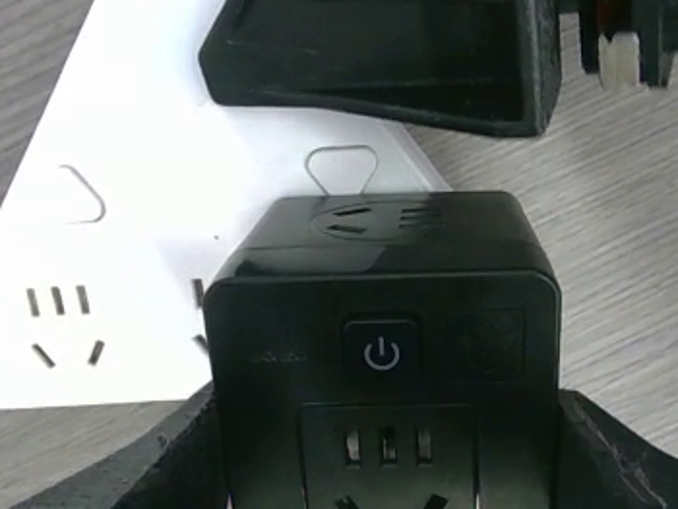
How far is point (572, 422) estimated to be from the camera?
0.121m

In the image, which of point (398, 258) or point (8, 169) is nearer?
point (398, 258)

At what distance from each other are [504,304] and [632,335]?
128mm

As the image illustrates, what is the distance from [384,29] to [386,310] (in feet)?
0.187

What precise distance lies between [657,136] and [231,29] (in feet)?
0.428

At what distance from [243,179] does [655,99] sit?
4.91 inches

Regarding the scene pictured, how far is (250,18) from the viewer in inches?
6.27

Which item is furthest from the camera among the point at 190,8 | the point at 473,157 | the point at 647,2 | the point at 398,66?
the point at 473,157

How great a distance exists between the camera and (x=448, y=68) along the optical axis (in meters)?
0.144

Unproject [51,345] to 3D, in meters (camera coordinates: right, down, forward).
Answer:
(-0.071, 0.023, 0.196)

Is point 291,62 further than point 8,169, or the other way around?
point 8,169

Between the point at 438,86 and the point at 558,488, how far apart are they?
0.255 ft

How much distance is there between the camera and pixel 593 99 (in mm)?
220

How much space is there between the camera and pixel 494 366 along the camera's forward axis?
0.394 ft

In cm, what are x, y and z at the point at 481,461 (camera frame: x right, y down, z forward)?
(2.4, 3.5, 12.5)

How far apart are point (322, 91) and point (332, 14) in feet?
0.054

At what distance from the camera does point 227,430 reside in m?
0.131

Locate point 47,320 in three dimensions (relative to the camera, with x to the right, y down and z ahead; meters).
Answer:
(-0.071, 0.017, 0.195)

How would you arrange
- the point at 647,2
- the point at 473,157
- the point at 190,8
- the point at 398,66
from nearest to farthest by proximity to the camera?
the point at 647,2
the point at 398,66
the point at 190,8
the point at 473,157

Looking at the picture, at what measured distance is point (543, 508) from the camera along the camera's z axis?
0.413 ft

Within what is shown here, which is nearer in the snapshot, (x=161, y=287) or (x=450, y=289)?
(x=450, y=289)

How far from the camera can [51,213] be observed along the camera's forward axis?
18.8cm

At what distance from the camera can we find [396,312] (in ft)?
0.392
